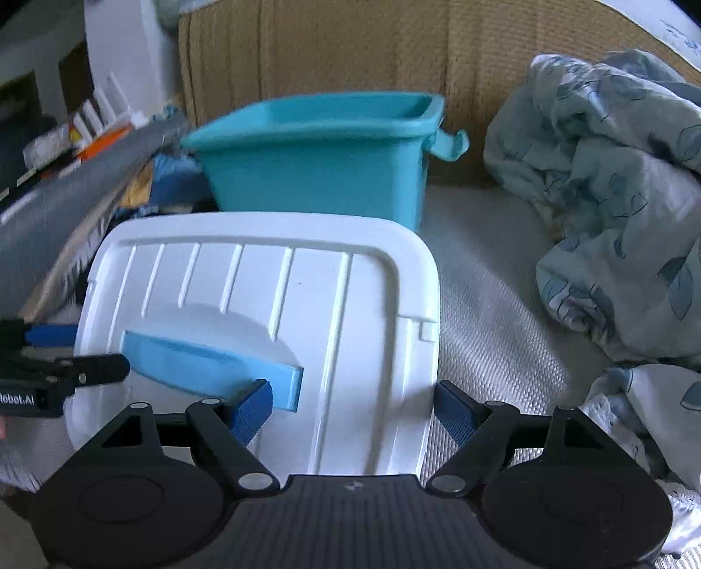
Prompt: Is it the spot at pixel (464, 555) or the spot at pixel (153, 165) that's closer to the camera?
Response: the spot at pixel (464, 555)

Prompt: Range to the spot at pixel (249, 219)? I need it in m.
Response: 0.158m

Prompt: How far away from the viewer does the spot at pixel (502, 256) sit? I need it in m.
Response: 0.322m

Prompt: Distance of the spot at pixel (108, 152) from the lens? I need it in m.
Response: 0.358m

